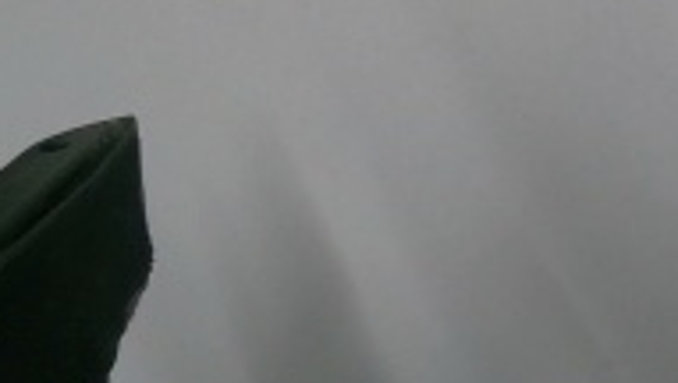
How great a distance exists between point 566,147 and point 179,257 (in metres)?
0.081

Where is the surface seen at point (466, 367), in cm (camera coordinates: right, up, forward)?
(2.3, -3.1, 13.9)

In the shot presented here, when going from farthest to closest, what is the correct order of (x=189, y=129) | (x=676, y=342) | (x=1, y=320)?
(x=189, y=129) → (x=676, y=342) → (x=1, y=320)

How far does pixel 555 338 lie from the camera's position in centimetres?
14.0

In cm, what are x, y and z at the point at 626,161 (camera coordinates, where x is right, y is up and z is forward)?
(5.8, 0.6, 15.3)

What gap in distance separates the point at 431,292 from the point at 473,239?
0.013 metres

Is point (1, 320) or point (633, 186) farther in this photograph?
point (633, 186)

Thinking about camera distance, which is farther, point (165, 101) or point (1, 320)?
point (165, 101)

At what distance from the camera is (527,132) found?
6.23 inches

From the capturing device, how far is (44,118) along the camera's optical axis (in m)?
0.175

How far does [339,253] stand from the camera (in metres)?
0.152

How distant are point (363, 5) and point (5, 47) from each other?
8.5cm

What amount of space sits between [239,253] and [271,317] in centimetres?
1.5

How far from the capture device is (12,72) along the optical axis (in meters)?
0.182

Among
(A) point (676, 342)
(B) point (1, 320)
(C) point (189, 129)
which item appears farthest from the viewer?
(C) point (189, 129)

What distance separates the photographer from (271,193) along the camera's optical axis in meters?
0.160

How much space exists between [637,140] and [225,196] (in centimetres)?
8.5

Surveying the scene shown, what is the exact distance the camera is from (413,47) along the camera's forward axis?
171 millimetres

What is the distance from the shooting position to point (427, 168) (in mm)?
158

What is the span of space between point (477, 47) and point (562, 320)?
63 millimetres

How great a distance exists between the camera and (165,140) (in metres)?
0.168

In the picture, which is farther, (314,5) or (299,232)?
(314,5)

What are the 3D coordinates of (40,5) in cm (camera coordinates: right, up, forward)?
(-7.3, 4.6, 19.0)
